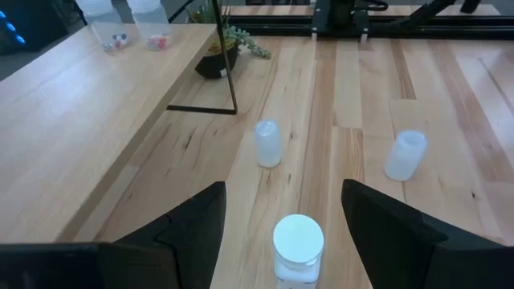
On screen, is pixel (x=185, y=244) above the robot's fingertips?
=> no
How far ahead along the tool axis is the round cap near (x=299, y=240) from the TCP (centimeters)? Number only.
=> 6.6
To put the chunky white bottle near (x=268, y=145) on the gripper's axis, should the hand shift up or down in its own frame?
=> down
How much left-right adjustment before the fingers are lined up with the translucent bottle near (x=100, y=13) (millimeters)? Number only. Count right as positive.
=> -184
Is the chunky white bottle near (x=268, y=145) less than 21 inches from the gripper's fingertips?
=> yes
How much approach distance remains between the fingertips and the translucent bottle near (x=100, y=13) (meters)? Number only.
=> 0.216
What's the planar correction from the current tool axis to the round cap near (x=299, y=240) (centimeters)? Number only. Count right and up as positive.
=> [2.0, -8.0]
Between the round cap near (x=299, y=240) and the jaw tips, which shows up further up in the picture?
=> the jaw tips
